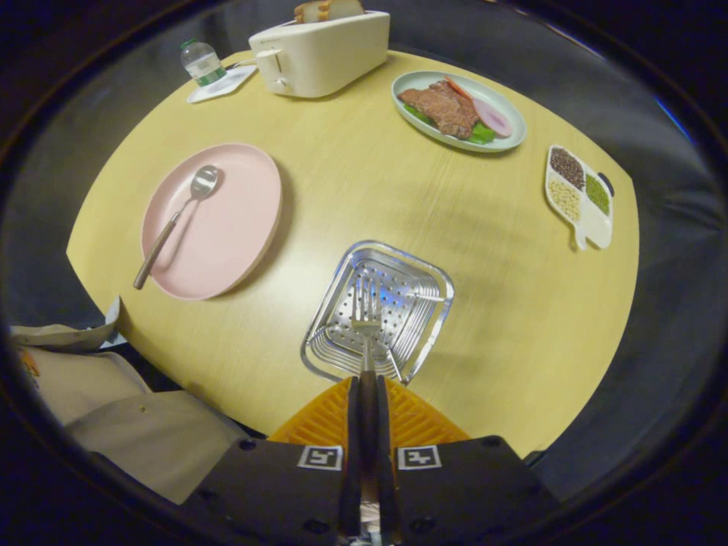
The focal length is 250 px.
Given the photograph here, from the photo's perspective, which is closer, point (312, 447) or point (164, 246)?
point (312, 447)

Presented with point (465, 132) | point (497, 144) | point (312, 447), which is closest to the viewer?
point (312, 447)

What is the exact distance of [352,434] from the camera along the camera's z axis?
7.8 cm

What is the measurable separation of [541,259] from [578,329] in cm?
15.2

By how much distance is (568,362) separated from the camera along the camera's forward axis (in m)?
0.263

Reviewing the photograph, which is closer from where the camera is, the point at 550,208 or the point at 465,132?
the point at 465,132

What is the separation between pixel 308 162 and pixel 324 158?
2.2cm

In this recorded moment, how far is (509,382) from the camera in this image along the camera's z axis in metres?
0.262

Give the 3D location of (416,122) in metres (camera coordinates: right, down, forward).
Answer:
(0.064, -0.218, 0.252)

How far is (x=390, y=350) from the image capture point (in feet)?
0.828

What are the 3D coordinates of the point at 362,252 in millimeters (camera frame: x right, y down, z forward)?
(-2, -24, 255)

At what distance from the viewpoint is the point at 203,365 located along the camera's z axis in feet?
0.884

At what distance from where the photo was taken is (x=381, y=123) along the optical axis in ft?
0.927

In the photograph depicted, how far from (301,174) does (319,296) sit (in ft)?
0.569

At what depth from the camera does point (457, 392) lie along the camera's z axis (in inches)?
10.32

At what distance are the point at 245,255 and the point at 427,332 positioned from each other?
0.226 m

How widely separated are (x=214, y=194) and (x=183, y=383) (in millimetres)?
319

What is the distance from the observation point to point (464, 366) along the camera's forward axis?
0.869 ft

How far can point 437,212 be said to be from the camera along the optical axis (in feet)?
0.903

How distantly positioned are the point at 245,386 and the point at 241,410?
0.053m

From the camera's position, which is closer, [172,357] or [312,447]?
[312,447]

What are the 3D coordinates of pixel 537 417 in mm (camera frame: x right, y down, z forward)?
(277, 263, 256)

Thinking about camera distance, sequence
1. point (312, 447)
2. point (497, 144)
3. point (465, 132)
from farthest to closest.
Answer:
1. point (497, 144)
2. point (465, 132)
3. point (312, 447)
